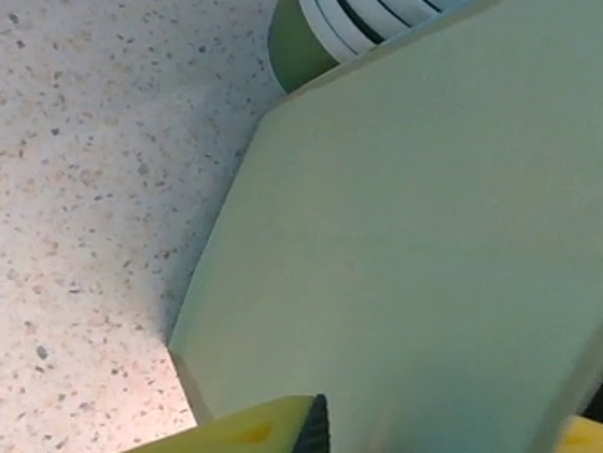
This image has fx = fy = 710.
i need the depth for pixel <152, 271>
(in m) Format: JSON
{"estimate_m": 0.318}

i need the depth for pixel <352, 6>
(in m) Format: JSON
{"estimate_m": 0.212}

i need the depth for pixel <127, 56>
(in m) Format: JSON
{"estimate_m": 0.323}

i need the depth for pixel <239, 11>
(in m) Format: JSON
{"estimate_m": 0.338}

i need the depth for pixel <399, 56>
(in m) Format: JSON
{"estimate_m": 0.156}

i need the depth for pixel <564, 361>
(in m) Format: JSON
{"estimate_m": 0.069}

